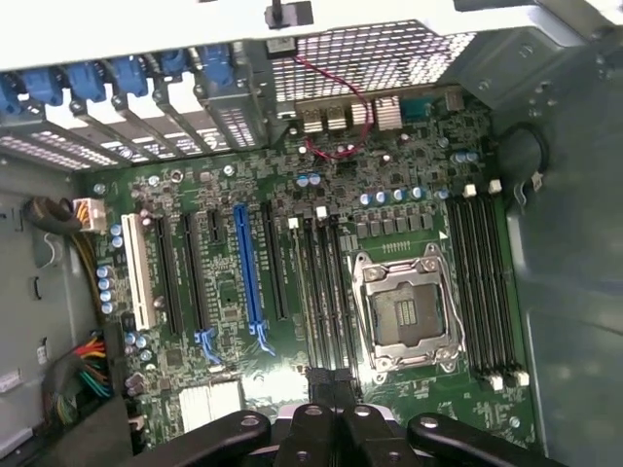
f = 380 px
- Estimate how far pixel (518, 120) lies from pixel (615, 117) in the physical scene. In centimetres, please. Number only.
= 8.2
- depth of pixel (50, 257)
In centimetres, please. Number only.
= 24.7
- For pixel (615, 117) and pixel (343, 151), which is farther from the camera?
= pixel (343, 151)
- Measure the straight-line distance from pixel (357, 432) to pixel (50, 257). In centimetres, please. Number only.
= 24.2
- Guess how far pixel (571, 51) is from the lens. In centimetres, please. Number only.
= 17.9
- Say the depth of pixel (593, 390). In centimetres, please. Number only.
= 24.0
